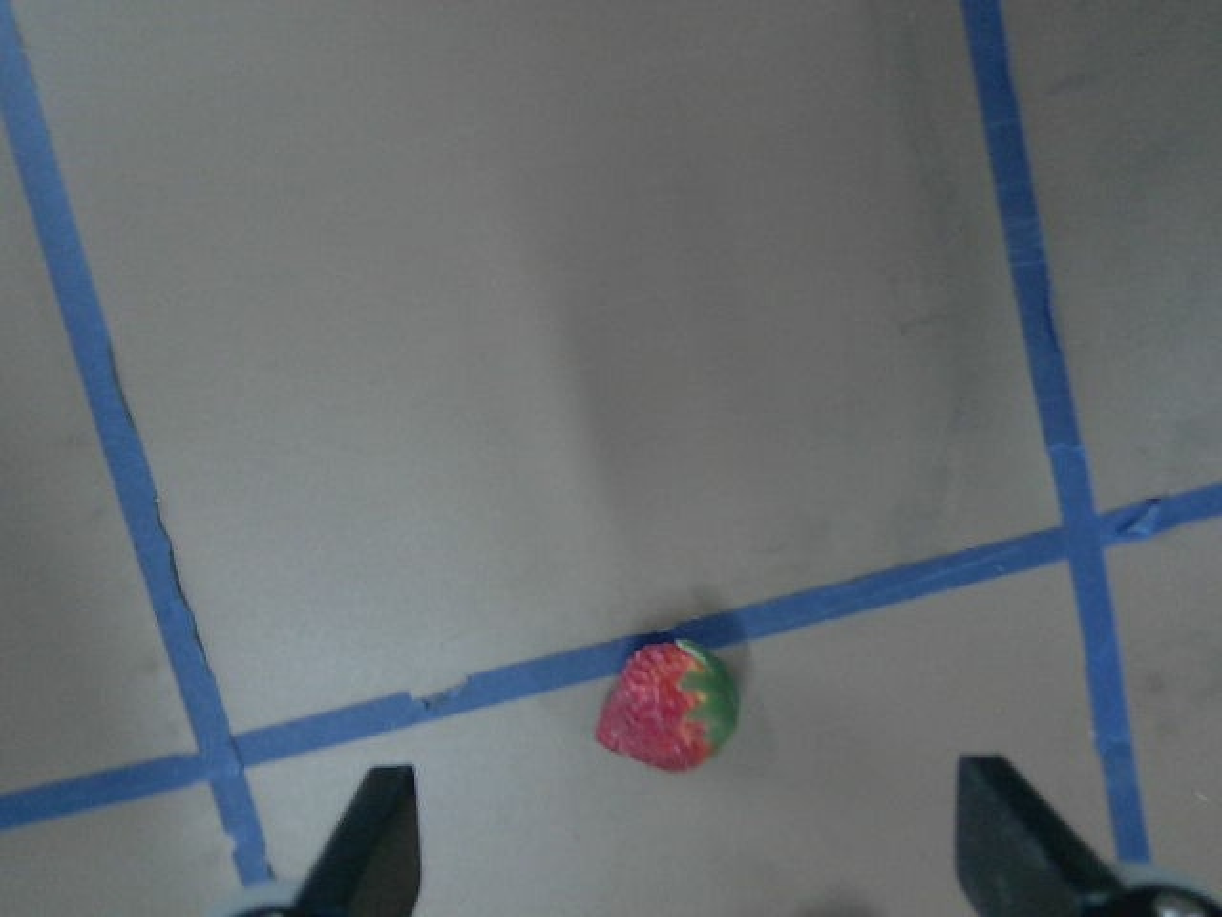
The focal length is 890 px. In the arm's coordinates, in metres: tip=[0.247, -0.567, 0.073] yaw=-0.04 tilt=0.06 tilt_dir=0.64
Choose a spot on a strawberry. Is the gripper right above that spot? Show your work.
Strawberry: at (669, 705)
Going straight down, the gripper lands at: (654, 676)
Gap right in the picture: about 0.003 m
Gap up in the picture: about -0.007 m
Picture right, in the arm's axes = (cos(yaw), sin(yaw)) = (cos(-0.04), sin(-0.04)) = (0.999, -0.040)
Picture up, in the arm's axes = (-sin(yaw), cos(yaw)) = (0.040, 0.999)
Move = gap right * picture right + gap up * picture up = 0.003 * (0.999, -0.040) + (-0.007) * (0.040, 0.999) = (0.003, -0.007) m
Goal = tip + move = (0.247, -0.567) + (0.003, -0.007) = (0.250, -0.574) m
Length of the move = sqrt(0.003^2 + (-0.007)^2) = 0.008 m
Lined up (within 0.02 m)? 0.008 < 0.02, so yes
